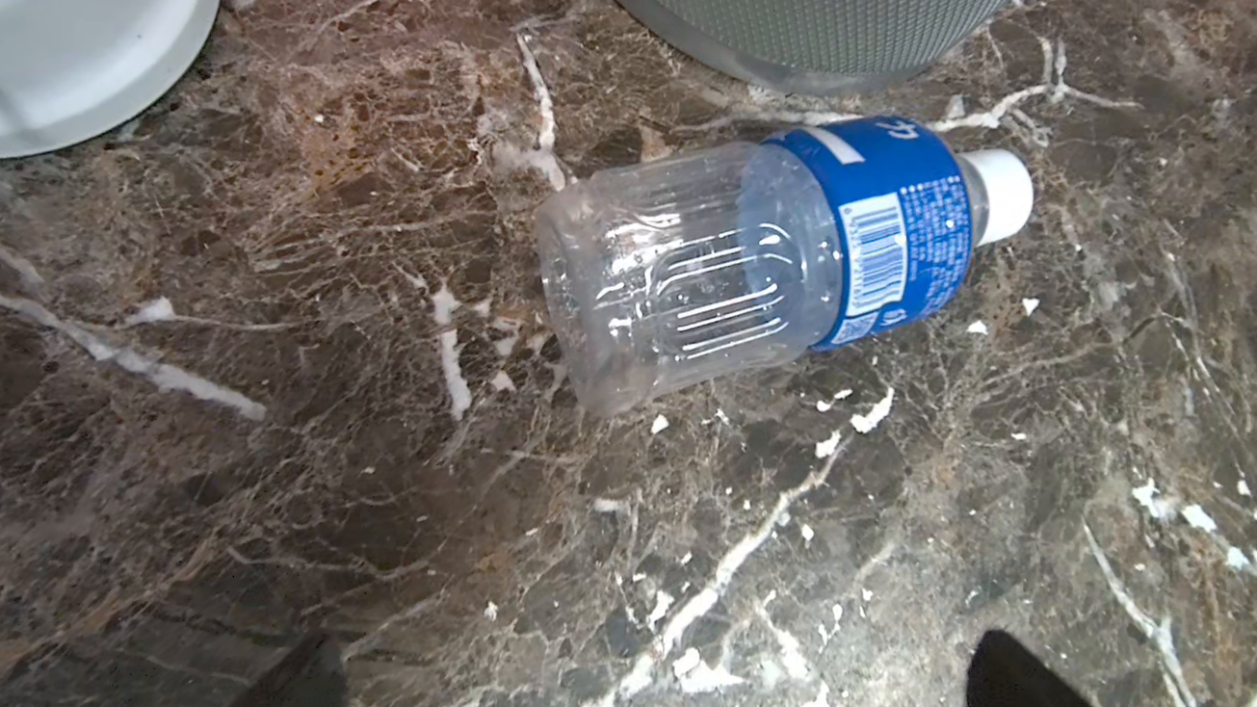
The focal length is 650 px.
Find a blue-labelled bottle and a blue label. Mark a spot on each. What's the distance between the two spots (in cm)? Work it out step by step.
Blue-labelled bottle: at (723, 258), depth ≈ 16.8 cm
Blue label: at (891, 178), depth ≈ 18.1 cm
Offset in the image plane ≈ 5.3 cm
Depth offset = 18.1 - 16.8 = 1.3 cm
Straight-line distance = √(offset in the image plane² + depth offset²) = √(5.3² + 1.3²) = 5.5 cm
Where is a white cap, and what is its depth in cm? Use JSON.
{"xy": [1000, 170], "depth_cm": 21.4}
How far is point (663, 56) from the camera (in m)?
0.25
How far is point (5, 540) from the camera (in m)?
0.17
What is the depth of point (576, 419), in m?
0.21
